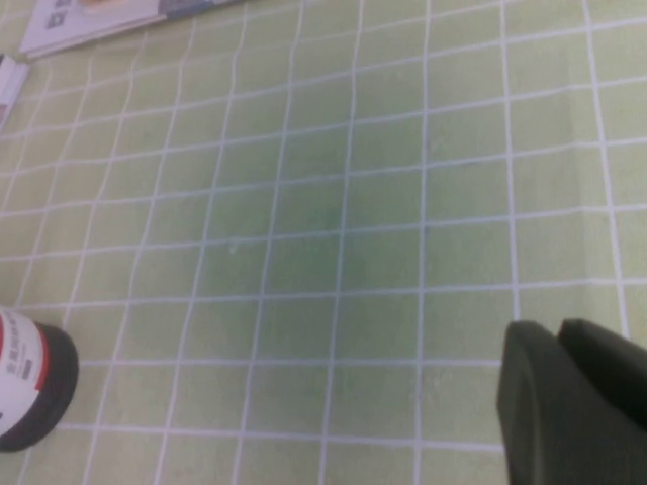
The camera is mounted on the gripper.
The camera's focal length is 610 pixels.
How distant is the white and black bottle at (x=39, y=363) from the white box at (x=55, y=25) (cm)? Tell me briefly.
Around 33.1 cm, point to point.

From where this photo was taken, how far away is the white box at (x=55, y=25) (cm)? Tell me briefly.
Somewhere near 54.7 cm.

